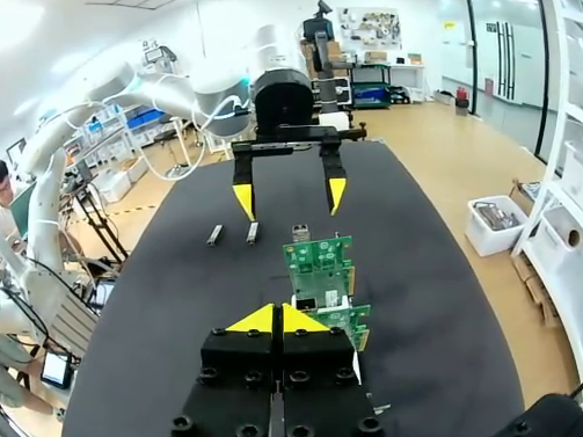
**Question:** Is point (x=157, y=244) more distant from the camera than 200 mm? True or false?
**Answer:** True

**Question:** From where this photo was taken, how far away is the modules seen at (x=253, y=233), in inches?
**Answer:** 18.1 in

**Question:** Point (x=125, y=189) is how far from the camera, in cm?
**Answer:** 264.1 cm

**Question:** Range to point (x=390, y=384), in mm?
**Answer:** 220 mm

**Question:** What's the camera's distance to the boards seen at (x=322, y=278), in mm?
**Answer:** 250 mm

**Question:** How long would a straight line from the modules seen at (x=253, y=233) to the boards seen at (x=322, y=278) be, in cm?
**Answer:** 23.7 cm

